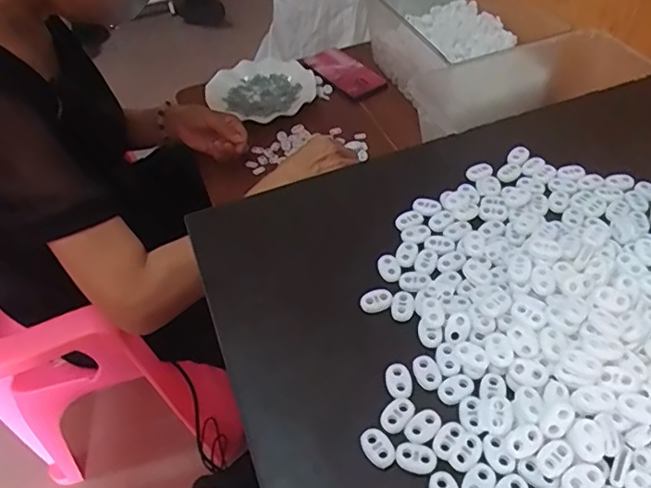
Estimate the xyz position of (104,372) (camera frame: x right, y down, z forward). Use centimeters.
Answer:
(-34.5, 20.2, 86.0)

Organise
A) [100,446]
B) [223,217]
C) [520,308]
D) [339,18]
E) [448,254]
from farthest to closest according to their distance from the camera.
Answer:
[339,18] > [100,446] > [223,217] > [448,254] > [520,308]

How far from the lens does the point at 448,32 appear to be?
0.923 metres

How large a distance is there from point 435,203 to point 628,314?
16.1 cm

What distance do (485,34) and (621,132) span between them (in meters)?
0.487

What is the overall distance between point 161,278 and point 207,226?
6.13 inches

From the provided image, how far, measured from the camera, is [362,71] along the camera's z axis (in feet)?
3.326

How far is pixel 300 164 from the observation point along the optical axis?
720mm

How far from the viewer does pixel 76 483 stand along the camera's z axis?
3.607 ft

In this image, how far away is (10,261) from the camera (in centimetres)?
71.0

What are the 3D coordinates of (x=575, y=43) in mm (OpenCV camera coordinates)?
(353, -283, 749)

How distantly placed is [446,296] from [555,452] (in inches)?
4.61

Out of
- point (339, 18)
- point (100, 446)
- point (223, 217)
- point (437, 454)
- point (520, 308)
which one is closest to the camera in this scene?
point (437, 454)

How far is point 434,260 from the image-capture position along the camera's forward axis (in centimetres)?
39.0

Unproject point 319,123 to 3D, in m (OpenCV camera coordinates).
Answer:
(-0.009, -0.197, 0.879)

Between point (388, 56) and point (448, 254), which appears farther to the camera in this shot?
point (388, 56)

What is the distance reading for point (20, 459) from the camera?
113.9cm

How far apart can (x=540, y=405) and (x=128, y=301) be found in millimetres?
434

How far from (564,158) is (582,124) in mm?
58

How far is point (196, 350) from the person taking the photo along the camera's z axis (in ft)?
2.772

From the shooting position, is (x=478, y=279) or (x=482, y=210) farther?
(x=482, y=210)

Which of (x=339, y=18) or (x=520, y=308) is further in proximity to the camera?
(x=339, y=18)

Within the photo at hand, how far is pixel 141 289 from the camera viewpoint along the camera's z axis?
57.5 cm
